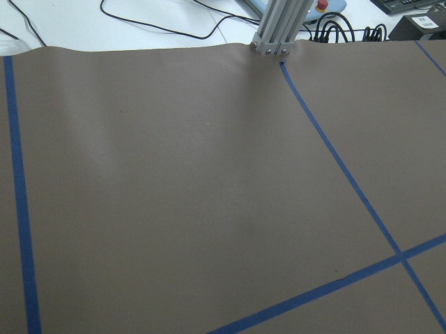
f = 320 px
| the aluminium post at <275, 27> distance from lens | 510 millimetres. |
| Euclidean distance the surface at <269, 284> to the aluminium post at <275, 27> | 386 millimetres. |
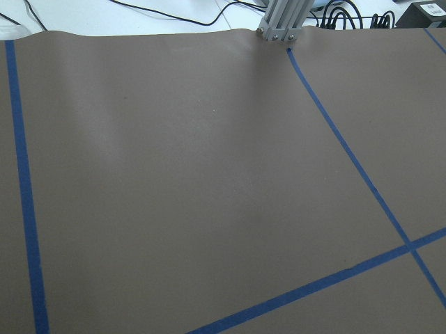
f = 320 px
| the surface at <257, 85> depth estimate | 479 millimetres. |
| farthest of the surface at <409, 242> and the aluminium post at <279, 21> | The aluminium post at <279, 21>. |
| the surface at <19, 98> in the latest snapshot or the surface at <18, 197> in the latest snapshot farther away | The surface at <19, 98> in the latest snapshot. |
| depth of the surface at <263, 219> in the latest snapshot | 367 millimetres. |
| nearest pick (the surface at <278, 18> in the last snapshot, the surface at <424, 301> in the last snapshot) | The surface at <424, 301> in the last snapshot. |
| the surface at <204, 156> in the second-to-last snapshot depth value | 413 millimetres. |
